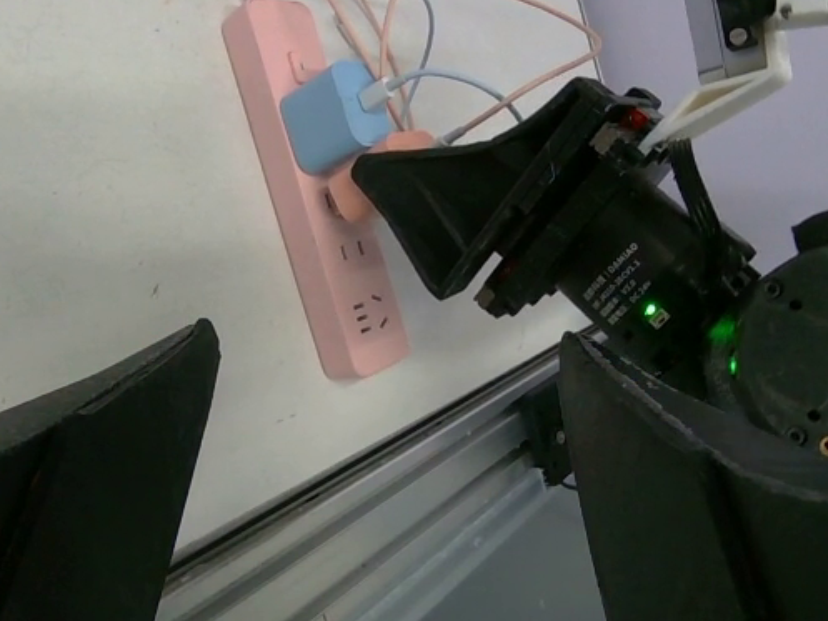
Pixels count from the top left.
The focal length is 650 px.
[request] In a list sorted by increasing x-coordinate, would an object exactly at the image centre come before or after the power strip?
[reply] after
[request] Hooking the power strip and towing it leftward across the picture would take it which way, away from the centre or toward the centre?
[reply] away from the centre
